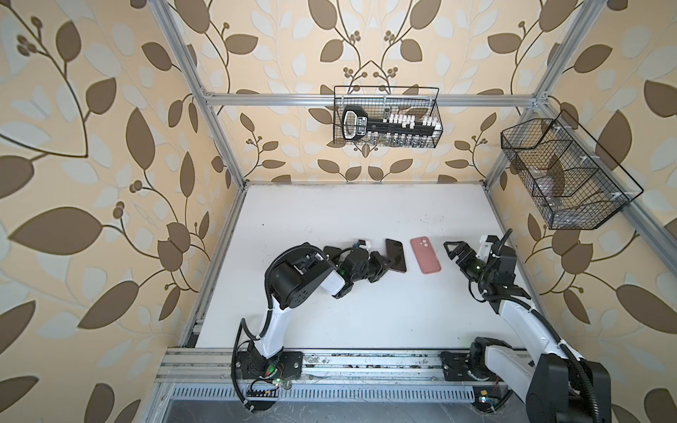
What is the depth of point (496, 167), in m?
1.162
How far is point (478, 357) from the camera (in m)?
0.669
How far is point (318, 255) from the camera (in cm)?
61.2
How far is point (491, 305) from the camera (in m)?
0.641
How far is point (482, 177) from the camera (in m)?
1.247
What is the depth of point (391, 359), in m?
0.774
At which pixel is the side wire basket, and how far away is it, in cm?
(542, 152), 87.8 cm
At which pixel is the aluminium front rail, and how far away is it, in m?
(178, 368), 0.760 m
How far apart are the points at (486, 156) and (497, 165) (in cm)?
7.1
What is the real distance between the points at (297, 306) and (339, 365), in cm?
34.0
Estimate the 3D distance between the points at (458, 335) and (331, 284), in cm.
46.0
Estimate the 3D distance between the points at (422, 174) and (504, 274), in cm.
66.1
